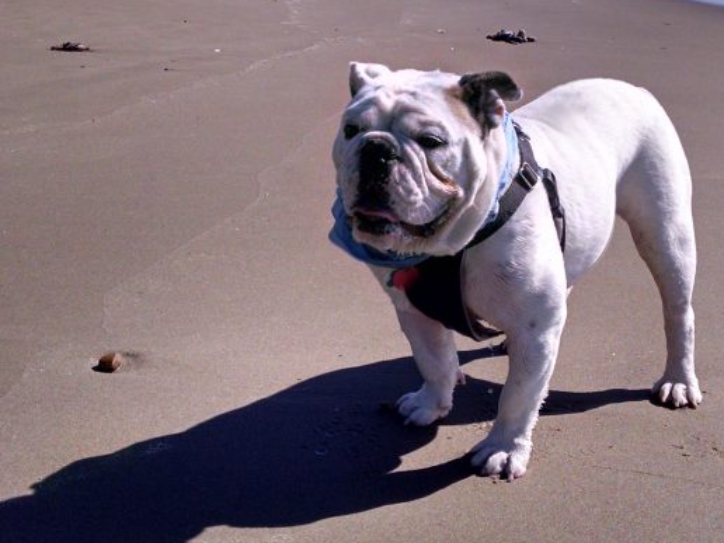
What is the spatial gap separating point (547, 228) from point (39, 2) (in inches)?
357

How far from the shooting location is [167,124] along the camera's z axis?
6.31m

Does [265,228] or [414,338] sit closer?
[414,338]

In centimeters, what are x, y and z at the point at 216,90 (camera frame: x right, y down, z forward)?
(-114, -144, 711)

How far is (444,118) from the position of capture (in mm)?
2380

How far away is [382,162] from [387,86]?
29 cm

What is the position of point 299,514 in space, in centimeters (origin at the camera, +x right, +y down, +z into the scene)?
(-18, 72, 269)

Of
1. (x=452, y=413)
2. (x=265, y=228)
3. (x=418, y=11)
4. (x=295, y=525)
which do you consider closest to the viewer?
(x=295, y=525)

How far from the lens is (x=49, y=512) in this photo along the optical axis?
8.70 feet

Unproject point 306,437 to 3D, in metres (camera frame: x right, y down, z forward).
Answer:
(-0.18, 0.56, 3.09)

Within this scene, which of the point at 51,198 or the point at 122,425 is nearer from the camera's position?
the point at 122,425

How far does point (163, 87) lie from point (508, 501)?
529cm

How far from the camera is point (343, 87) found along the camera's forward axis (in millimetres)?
7249

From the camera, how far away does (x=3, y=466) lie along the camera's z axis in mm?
2852

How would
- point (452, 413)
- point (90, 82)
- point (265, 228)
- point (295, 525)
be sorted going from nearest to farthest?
point (295, 525), point (452, 413), point (265, 228), point (90, 82)

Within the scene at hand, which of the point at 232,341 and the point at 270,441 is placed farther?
the point at 232,341

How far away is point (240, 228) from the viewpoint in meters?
4.73

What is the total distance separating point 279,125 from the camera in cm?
635

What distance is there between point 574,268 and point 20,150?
12.8 feet

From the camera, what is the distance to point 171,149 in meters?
5.81

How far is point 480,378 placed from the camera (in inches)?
143

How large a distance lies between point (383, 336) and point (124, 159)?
100 inches

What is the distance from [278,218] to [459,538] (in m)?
2.60
